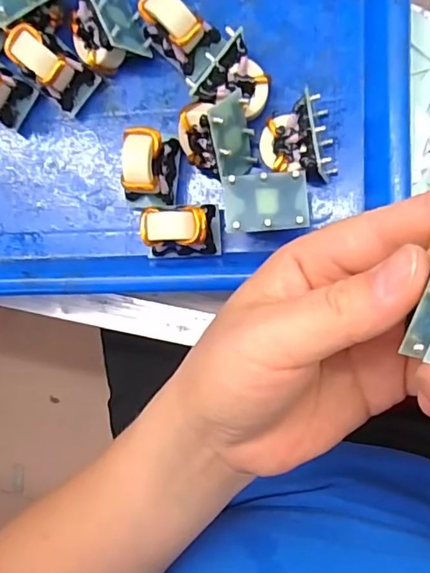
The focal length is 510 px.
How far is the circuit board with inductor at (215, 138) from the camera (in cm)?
24.8
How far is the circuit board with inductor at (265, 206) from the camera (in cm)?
24.6
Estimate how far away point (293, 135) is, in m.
0.236
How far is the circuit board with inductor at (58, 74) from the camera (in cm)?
25.7
